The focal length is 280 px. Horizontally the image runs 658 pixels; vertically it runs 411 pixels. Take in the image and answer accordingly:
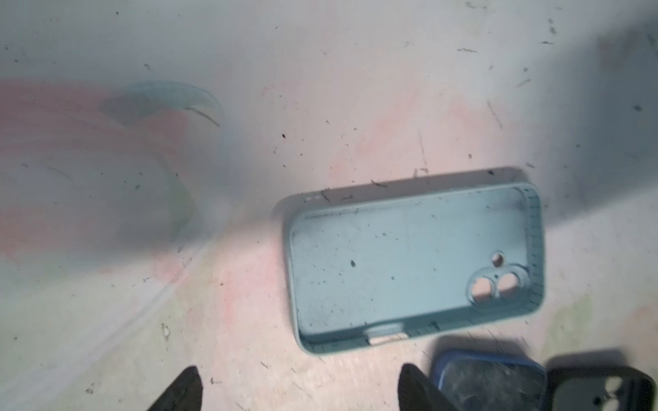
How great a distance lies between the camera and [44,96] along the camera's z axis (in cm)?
11.5

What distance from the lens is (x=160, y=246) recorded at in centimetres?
13.0

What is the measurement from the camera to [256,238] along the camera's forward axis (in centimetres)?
14.2

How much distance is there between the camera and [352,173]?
0.153m

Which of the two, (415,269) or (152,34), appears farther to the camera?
(415,269)

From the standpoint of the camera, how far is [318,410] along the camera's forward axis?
15.6 cm

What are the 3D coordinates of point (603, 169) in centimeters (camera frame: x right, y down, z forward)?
(16.8, -2.0, 19.3)

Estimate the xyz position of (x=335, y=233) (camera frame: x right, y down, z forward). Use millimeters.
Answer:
(3, 15, 152)

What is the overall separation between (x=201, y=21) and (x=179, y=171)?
0.068m

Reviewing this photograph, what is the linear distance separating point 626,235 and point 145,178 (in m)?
0.292

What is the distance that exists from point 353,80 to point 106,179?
0.435 ft

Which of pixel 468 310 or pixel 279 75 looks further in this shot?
pixel 468 310

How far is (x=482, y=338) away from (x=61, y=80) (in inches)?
10.35

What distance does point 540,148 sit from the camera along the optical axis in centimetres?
18.1

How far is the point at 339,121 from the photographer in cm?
15.0

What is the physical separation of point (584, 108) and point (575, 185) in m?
0.043

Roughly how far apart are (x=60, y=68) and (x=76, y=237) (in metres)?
0.074

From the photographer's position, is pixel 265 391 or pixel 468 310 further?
pixel 468 310

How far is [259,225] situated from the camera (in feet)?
0.466

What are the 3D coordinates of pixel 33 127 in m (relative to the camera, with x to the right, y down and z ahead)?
(-0.136, -0.034, 0.115)

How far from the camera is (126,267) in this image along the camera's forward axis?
127 millimetres
